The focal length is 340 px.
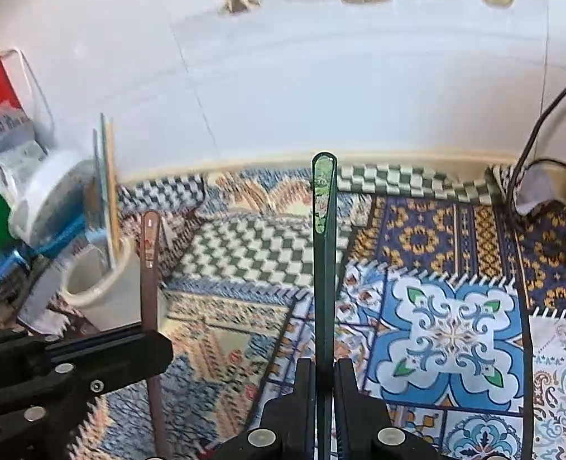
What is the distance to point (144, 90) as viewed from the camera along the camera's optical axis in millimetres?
461

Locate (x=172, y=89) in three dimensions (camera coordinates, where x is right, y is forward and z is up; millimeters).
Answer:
(-159, 449, 205)

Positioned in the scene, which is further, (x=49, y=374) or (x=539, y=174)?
(x=539, y=174)

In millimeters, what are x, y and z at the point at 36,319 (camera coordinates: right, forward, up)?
(-396, 432, -120)

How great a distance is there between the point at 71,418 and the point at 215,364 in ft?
0.74

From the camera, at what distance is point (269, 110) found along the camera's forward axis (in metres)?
0.43

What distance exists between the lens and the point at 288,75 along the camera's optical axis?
39.5cm

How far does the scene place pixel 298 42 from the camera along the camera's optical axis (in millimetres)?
361

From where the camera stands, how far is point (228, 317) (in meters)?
0.33

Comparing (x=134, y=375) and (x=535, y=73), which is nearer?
(x=134, y=375)

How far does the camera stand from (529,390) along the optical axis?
0.20 meters

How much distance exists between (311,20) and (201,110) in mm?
200

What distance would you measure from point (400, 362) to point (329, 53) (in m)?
0.33

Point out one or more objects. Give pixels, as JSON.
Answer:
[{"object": "green chopstick", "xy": [326, 252]}]

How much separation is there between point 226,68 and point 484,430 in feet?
1.54

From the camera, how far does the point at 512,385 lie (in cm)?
20.2

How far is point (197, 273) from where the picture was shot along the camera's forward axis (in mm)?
397

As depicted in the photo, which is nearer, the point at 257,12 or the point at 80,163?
the point at 257,12
